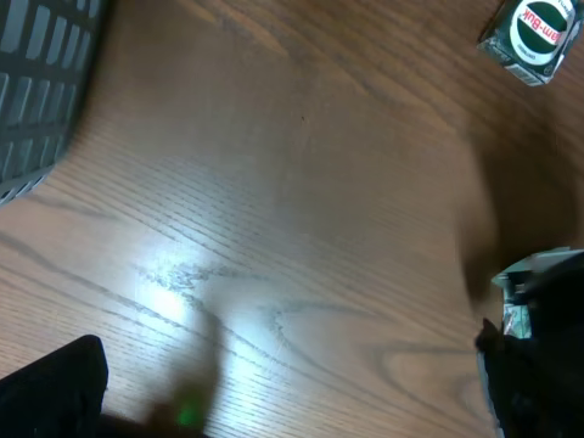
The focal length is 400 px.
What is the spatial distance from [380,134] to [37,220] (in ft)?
1.008

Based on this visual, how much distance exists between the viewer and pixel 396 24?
0.324m

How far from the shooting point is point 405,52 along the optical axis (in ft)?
1.082

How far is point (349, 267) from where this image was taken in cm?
36.9

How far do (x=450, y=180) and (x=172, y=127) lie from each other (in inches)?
9.82

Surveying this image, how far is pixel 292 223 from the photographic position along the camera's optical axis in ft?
1.170

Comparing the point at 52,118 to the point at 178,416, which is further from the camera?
the point at 178,416

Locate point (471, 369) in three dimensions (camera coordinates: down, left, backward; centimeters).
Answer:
(15.5, -18.5, -40.3)

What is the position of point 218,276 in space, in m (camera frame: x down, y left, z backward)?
(0.053, 0.068, -0.363)

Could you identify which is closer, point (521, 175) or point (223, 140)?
point (223, 140)

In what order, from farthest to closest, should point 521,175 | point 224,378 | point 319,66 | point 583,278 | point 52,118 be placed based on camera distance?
point 224,378, point 521,175, point 319,66, point 52,118, point 583,278

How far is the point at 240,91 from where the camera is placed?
329 mm

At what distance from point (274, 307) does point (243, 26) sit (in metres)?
0.246

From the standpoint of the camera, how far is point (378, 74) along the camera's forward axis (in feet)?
1.091

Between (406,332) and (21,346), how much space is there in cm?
36.7

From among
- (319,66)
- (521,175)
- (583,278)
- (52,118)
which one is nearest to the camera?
(583,278)

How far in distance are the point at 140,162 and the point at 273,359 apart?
22.2 cm

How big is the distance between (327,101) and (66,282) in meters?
0.283

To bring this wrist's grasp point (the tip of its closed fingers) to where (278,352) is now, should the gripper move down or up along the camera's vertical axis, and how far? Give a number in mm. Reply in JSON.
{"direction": "down", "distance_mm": 96}

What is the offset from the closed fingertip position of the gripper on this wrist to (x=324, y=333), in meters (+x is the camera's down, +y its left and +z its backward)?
(0.078, -0.032, -0.288)

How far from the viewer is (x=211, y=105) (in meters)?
0.329

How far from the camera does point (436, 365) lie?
399 millimetres

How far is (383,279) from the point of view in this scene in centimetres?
37.4

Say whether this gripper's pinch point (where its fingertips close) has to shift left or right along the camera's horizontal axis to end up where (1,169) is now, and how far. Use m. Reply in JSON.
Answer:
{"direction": "left", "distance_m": 0.159}

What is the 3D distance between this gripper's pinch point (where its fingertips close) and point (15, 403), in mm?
55

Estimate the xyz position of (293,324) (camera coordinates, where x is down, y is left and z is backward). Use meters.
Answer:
(0.101, -0.002, -0.379)

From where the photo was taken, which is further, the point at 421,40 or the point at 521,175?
the point at 521,175
